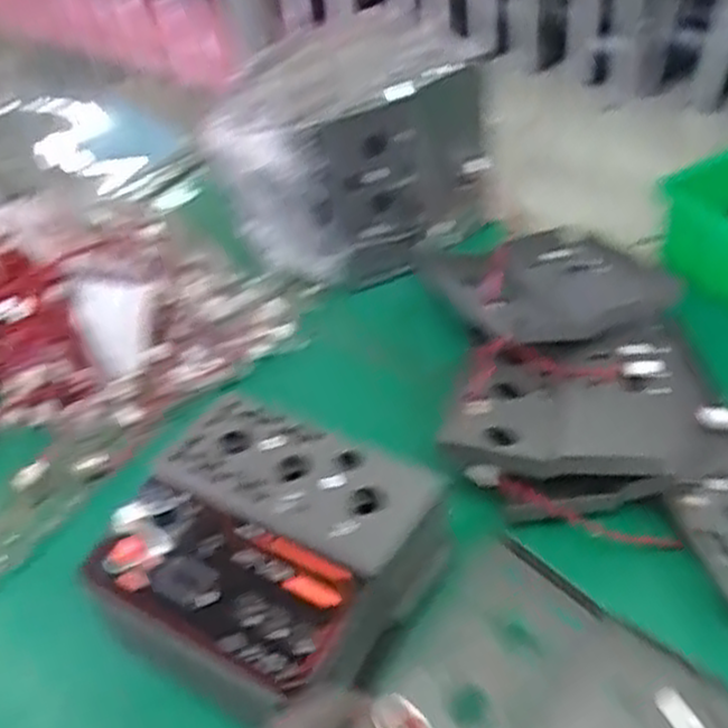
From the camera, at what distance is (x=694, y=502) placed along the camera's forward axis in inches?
19.78

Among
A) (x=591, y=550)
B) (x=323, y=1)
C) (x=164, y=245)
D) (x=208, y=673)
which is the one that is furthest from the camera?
(x=323, y=1)

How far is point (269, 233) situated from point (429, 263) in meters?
0.139

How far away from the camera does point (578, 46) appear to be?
3.053 ft

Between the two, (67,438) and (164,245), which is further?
(164,245)

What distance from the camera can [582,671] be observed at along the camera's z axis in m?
0.387

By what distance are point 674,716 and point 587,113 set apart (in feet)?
2.334

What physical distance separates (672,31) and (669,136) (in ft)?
0.334

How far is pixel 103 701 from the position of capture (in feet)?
1.911

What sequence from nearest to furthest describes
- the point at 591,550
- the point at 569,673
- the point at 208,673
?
1. the point at 569,673
2. the point at 208,673
3. the point at 591,550

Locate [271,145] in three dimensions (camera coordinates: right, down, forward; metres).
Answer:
(-0.070, -0.167, 0.670)

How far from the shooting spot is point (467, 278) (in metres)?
0.745

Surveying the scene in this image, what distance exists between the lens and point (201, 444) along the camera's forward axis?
50.8cm

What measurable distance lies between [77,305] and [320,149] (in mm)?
219

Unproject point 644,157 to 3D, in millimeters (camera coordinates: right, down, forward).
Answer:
(301, -221, 916)

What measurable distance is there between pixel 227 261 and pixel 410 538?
1.264 ft

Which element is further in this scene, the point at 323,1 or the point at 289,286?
the point at 323,1

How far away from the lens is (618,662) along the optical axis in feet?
1.284

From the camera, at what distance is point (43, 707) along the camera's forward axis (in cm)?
57.1

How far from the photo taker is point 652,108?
90.4 cm

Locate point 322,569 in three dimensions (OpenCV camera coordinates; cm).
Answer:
(-2.2, 10.7, 44.3)

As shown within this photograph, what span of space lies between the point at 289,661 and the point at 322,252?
385 mm
